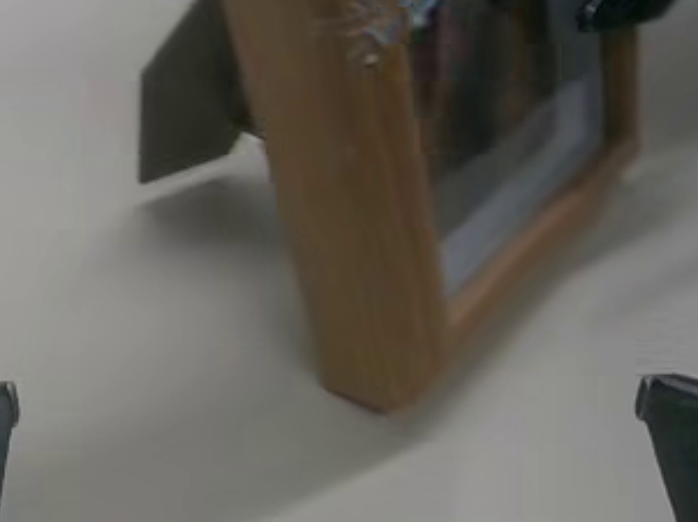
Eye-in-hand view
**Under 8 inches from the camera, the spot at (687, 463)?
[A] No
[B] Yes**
B

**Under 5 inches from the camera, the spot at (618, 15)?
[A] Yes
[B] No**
B

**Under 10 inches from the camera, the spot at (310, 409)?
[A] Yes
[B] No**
A

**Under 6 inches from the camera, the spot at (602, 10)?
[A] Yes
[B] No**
B

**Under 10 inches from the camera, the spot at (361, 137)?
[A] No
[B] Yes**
B

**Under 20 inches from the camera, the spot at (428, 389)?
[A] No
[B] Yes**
B

